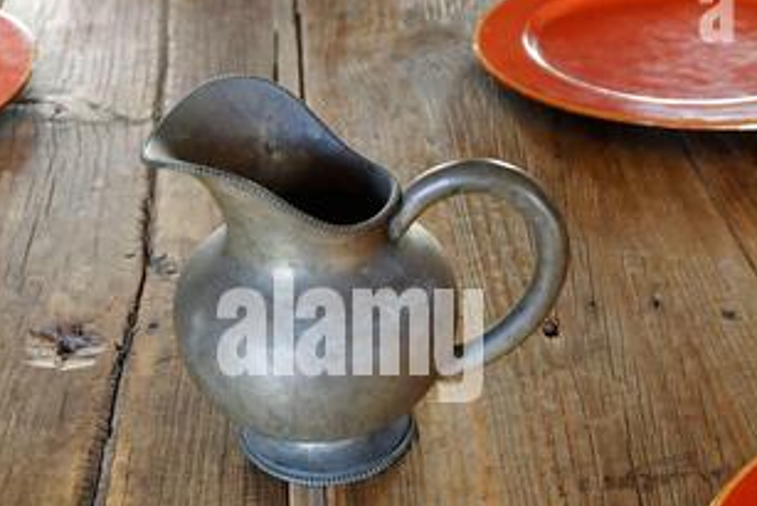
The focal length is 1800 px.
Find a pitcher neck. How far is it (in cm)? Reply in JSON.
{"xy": [292, 228], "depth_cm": 59.8}
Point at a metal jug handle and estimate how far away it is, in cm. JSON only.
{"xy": [538, 233], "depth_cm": 61.0}
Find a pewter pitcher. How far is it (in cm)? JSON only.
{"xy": [326, 265], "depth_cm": 60.7}
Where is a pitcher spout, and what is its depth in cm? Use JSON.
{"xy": [272, 159], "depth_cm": 64.5}
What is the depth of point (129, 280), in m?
0.775
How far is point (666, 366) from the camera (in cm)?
70.8
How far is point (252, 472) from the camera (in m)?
0.663
